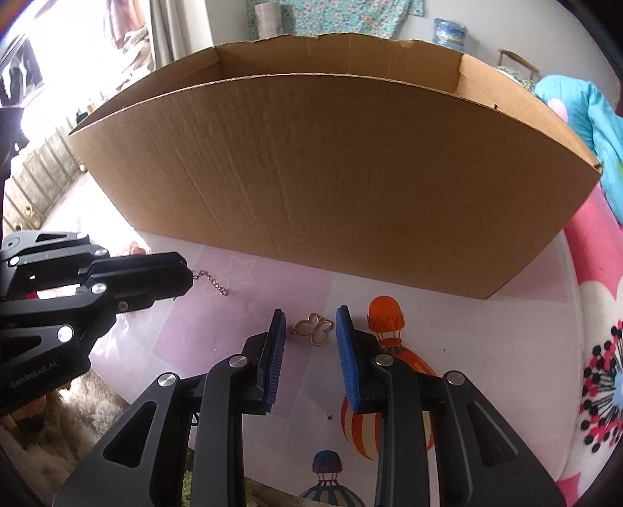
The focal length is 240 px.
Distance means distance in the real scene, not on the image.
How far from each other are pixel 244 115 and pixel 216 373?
0.084 metres

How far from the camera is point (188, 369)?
0.381 ft

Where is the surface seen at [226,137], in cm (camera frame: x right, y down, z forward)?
(-2.9, -4.3, 7.4)

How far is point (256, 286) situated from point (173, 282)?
53 millimetres

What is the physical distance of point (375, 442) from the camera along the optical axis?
90 millimetres

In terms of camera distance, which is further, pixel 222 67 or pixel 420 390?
pixel 222 67

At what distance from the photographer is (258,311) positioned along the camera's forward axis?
5.29 inches

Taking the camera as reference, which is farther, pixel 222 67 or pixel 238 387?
pixel 222 67

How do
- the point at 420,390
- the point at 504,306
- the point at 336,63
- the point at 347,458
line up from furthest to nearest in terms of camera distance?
the point at 336,63 > the point at 504,306 > the point at 347,458 > the point at 420,390

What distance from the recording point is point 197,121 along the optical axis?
2.70 inches

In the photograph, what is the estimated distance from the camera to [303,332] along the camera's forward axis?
126 mm

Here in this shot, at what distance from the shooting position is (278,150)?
0.075 meters

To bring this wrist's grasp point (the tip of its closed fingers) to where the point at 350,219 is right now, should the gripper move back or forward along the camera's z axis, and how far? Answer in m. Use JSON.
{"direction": "back", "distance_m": 0.031}

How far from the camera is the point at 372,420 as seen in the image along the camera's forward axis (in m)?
0.097

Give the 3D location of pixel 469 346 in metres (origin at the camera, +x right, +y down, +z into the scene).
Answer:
(0.095, 0.052, 0.111)

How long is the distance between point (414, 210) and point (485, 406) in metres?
0.073

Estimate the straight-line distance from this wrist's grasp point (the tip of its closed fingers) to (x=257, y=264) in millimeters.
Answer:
52

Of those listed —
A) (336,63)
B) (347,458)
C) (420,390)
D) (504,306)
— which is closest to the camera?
(420,390)

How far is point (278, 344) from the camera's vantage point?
0.312 ft

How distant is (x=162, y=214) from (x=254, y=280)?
79mm

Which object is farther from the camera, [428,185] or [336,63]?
[336,63]

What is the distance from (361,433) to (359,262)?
91 mm

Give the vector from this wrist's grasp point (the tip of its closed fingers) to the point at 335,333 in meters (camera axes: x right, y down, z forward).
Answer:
(0.013, 0.004, -0.005)

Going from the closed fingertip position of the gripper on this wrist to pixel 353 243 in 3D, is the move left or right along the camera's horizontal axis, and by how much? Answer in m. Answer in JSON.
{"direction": "right", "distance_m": 0.020}

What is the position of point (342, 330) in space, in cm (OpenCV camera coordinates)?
(1.4, 3.1, 9.8)

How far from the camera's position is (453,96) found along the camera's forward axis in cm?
4.1

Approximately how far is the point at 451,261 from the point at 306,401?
10.0 cm
